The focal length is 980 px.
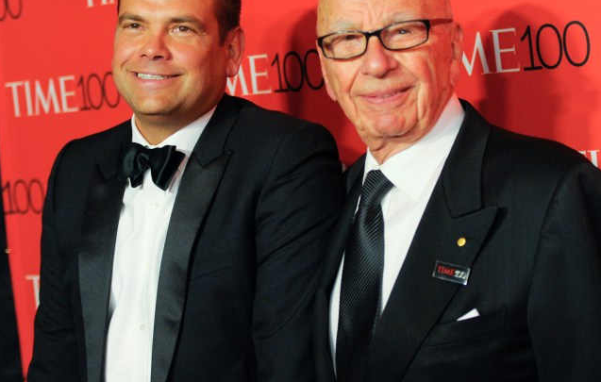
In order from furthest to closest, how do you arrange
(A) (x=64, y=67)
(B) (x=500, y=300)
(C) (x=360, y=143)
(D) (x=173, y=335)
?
(A) (x=64, y=67)
(C) (x=360, y=143)
(D) (x=173, y=335)
(B) (x=500, y=300)

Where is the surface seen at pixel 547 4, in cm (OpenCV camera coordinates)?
(58, -43, 225)

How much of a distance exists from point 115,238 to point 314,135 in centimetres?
50

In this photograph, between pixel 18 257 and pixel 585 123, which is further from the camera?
pixel 18 257

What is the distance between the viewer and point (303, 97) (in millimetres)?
2671

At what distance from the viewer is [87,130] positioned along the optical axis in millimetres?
3055

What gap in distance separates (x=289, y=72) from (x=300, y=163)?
62 centimetres

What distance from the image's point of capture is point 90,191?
227 cm

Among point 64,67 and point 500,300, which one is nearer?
point 500,300

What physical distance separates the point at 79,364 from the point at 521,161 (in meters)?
1.13

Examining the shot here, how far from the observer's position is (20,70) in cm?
315

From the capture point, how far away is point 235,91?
2.79 metres

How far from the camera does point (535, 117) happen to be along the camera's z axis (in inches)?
90.7

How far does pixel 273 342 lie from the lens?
2.01 m

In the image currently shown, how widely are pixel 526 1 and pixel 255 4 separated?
783mm

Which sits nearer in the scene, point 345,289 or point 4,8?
point 345,289

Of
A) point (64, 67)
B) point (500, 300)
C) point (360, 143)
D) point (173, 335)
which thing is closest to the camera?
point (500, 300)

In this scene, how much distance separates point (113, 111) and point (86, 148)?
1.96ft

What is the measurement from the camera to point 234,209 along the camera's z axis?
2110mm

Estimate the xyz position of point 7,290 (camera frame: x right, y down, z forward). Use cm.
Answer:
(-97, 33, 326)

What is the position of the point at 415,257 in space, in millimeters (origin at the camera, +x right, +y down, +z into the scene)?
(206, 120, 1742)

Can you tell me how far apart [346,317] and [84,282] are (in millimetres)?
665

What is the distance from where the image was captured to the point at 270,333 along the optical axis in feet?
6.63
